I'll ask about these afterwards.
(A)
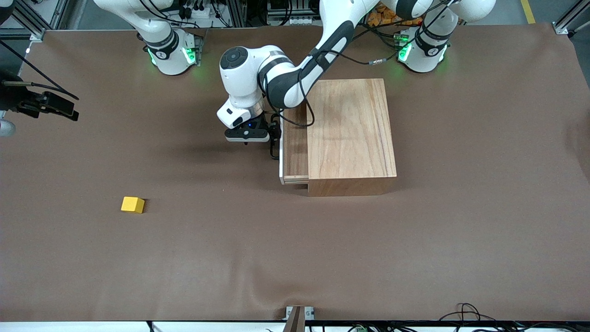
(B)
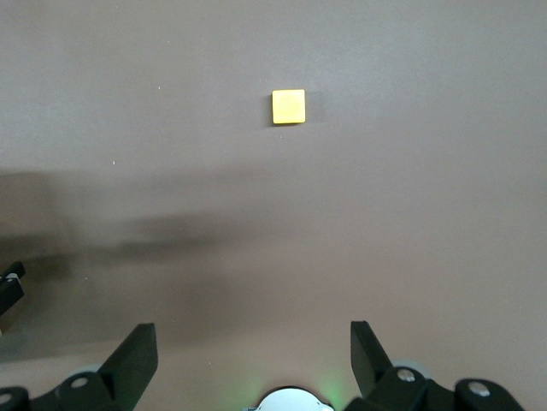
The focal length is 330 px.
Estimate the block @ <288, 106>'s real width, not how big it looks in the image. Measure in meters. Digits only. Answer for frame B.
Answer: 0.053
